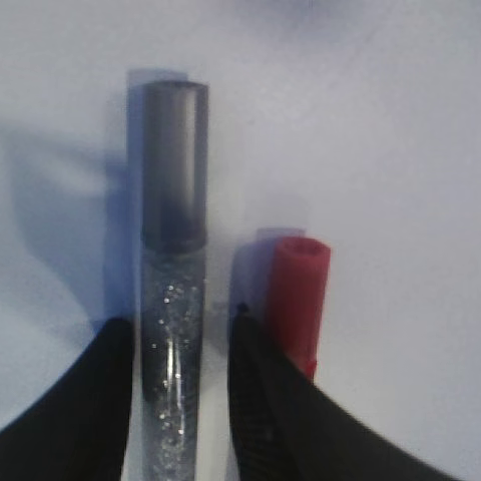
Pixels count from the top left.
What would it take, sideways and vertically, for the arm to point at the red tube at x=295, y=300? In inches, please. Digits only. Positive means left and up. (-1.0, 0.7)
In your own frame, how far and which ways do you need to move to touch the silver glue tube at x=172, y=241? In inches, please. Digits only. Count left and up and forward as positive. (0.1, 1.4, -0.5)
